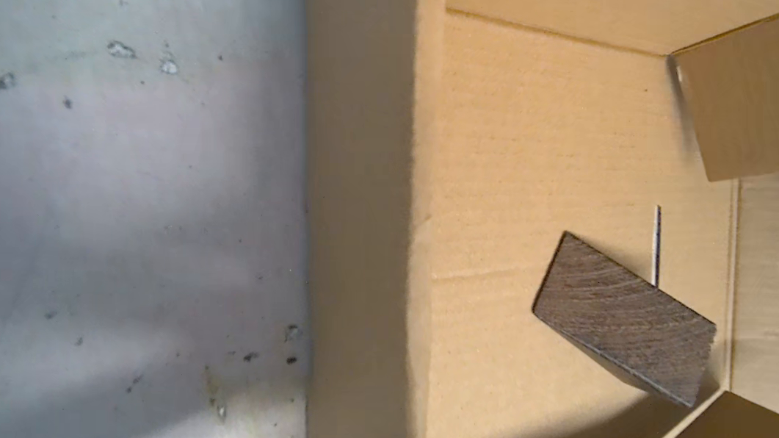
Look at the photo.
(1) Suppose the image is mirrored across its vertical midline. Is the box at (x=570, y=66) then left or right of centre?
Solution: Left
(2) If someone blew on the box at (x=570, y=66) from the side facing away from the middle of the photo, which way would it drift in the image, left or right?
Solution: Left
